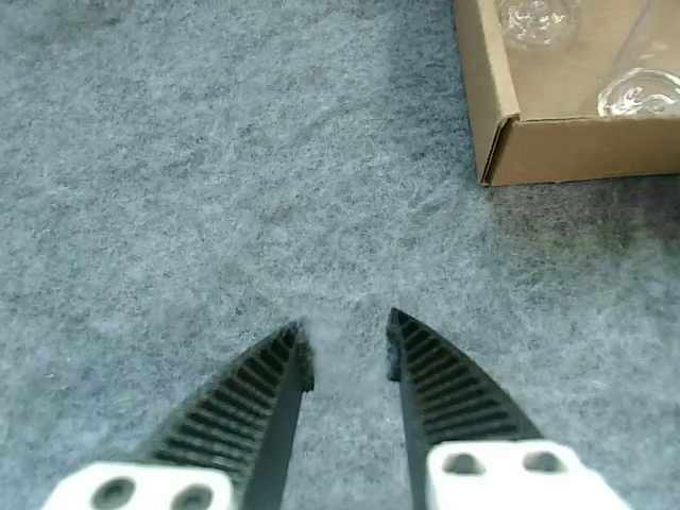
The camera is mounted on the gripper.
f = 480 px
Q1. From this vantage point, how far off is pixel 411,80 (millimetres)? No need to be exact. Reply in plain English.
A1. Roughly 200 mm from the viewpoint.

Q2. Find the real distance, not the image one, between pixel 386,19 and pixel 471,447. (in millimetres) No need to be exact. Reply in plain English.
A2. Just about 192 mm.

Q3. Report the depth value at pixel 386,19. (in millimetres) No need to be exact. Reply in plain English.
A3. Around 214 mm.

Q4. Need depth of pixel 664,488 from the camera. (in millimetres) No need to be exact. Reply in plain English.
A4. Approximately 137 mm.

